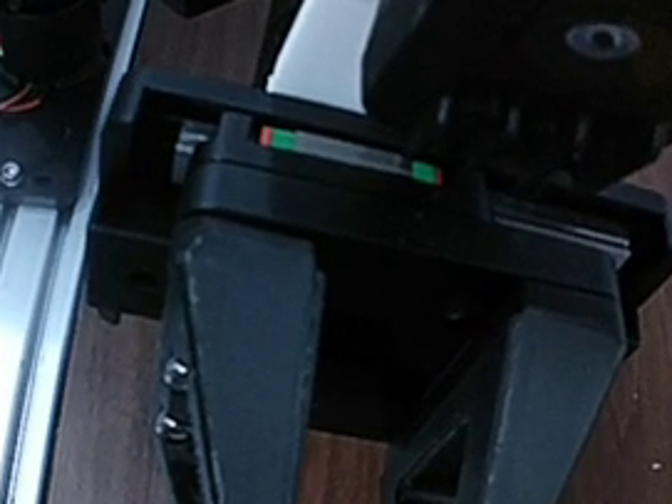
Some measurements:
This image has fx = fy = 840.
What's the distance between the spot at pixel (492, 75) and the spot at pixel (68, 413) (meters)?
0.322 m.

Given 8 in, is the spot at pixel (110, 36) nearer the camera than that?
No.

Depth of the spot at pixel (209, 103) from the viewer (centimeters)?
13.1 cm.

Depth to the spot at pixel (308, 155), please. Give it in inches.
5.1 in.

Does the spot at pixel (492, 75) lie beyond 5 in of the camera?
No.

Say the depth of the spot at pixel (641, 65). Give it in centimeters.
7.5 cm.

